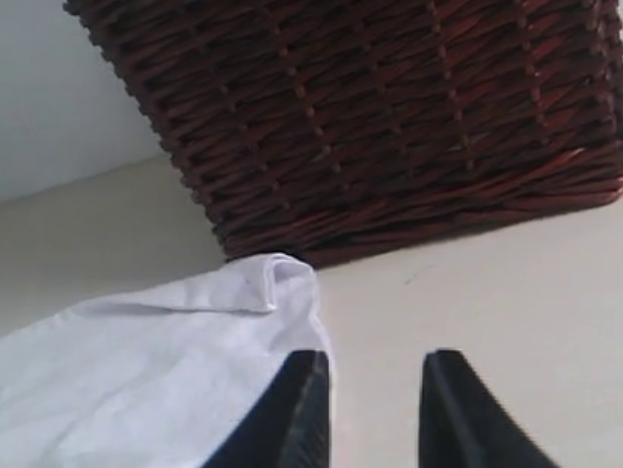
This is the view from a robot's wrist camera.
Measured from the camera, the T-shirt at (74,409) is 478 millimetres away.
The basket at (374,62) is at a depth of 403 millimetres.
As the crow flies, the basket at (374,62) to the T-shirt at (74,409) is 279 millimetres.
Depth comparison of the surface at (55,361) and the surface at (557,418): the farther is the surface at (55,361).
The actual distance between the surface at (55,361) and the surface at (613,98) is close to 400 millimetres.
